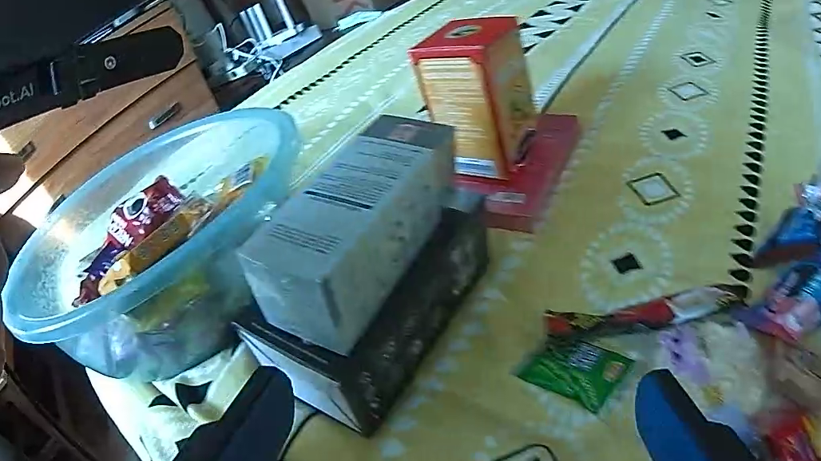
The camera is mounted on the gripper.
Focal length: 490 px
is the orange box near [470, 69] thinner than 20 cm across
yes

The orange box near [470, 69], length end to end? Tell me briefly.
15.3 cm, roughly.

